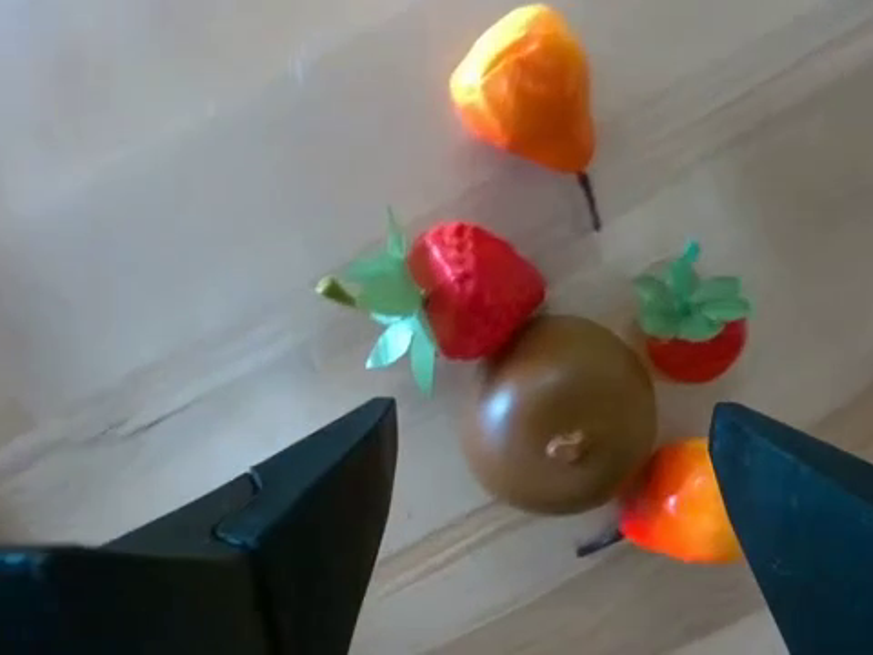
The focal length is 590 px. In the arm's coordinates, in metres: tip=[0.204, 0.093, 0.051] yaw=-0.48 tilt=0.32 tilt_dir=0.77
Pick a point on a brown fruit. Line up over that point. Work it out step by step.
Brown fruit: pixel (561, 433)
Spot straight below the gripper: (534, 415)
Error right in the picture ~ 0.005 m
Error up in the picture ~ -0.004 m
Picture right, in the arm's axes = (cos(yaw), sin(yaw)) = (cos(-0.48), sin(-0.48)) = (0.887, -0.462)
Picture up, in the arm's axes = (-sin(yaw), cos(yaw)) = (0.462, 0.887)
Move = error right * picture right + error up * picture up = 0.005 * (0.887, -0.462) + (-0.004) * (0.462, 0.887) = (0.003, -0.006) m
Target = tip + move = (0.204, 0.093) + (0.003, -0.006) = (0.207, 0.087) m
Distance to move = sqrt(0.003**2 + (-0.006)**2) = 0.007 m
Lined up before moving (within 0.02 m)? 0.007 < 0.02, so yes
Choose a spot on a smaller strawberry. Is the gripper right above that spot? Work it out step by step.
Smaller strawberry: pixel (695, 310)
Spot straight below the gripper: (534, 415)
Error right in the picture ~ 0.041 m
Error up in the picture ~ 0.023 m
Picture right, in the arm's axes = (cos(yaw), sin(yaw)) = (cos(-0.48), sin(-0.48)) = (0.887, -0.462)
Picture up, in the arm's axes = (-sin(yaw), cos(yaw)) = (0.462, 0.887)
Move = error right * picture right + error up * picture up = 0.041 * (0.887, -0.462) + 0.023 * (0.462, 0.887) = (0.047, 0.001) m
Target = tip + move = (0.204, 0.093) + (0.047, 0.001) = (0.251, 0.094) m
Distance to move = sqrt(0.047**2 + 0.001**2) = 0.047 m
Lined up (within 0.02 m)? 0.047 >= 0.02, so no
